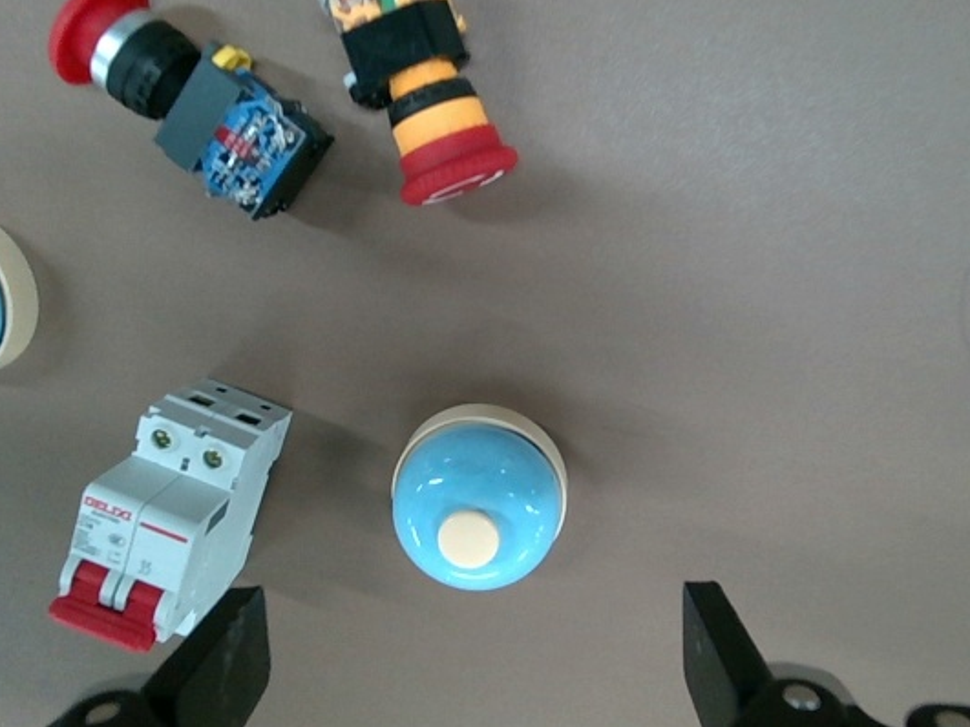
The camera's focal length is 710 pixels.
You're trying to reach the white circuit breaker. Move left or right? left
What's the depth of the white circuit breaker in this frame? approximately 8.2 in
